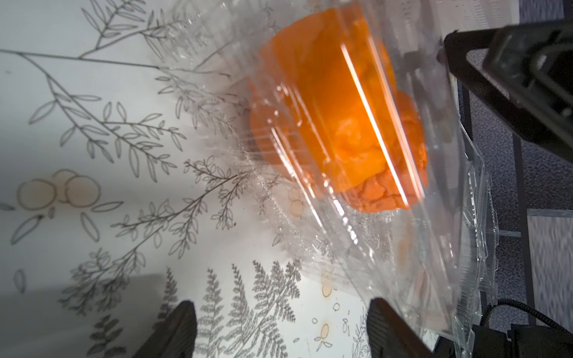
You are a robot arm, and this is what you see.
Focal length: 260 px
Between the spot at pixel (482, 133) and the spot at pixel (27, 310), how far is it? Report lengths in cm.
78.1cm

Between the spot at pixel (264, 328) and the spot at pixel (482, 335), how far is it? Report lengths in cm.
43.5cm

Between the spot at pixel (161, 126) and the spot at pixel (67, 112), how far is it? Report lengths in cm.
2.9cm

So how far away from us is the spot at pixel (230, 256) in this picture? Report lengths in cm.
12.2cm

Need depth of the spot at pixel (482, 335) from the camera. Report lengths in cm.
41.5cm

From the camera, how far is the spot at pixel (264, 328)? Report lengths in cm.
13.7cm

